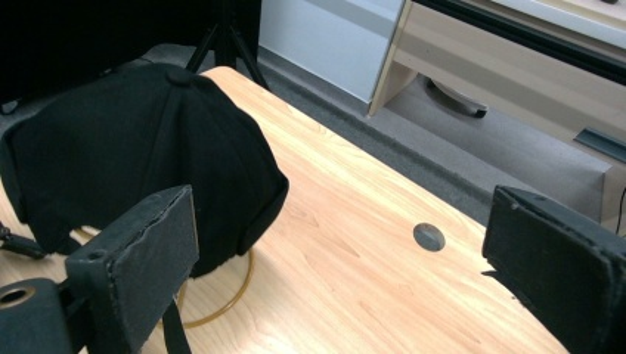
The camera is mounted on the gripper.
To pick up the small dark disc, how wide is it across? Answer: 4.8 centimeters
